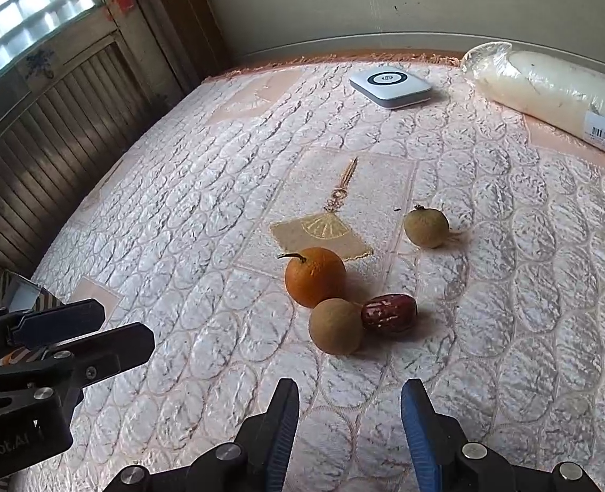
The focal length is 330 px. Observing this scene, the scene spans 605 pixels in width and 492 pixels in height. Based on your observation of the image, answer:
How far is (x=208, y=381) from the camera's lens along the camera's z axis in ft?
0.568

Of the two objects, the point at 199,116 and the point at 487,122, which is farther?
the point at 199,116

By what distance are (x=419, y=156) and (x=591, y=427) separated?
22.0 cm

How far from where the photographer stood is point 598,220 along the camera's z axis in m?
0.156

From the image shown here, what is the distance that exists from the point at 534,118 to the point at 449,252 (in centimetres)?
19.5

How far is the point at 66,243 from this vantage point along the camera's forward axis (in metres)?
0.365

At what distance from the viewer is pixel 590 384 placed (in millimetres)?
102

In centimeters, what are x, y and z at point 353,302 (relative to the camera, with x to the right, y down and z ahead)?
(2.8, 3.1, 17.6)

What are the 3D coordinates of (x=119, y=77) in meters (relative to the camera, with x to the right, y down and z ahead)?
(-0.386, -0.367, 0.544)

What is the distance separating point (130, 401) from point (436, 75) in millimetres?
434

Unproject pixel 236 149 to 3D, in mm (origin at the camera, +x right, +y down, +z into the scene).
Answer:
(-70, -102, 331)

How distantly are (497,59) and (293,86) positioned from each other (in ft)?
0.852

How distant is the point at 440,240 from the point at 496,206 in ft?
0.191

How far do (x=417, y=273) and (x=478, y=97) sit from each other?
0.233m

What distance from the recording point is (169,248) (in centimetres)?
25.9

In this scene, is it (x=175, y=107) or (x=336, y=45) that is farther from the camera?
(x=336, y=45)

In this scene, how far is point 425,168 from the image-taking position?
9.07 inches

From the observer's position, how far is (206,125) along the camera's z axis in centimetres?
41.4

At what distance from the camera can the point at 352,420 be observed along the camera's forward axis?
0.445 feet

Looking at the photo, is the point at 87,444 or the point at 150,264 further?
the point at 150,264

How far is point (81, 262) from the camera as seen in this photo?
1.029 feet

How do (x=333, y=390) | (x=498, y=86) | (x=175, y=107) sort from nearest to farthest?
(x=333, y=390)
(x=498, y=86)
(x=175, y=107)

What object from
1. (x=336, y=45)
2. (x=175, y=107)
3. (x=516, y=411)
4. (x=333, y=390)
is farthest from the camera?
(x=336, y=45)
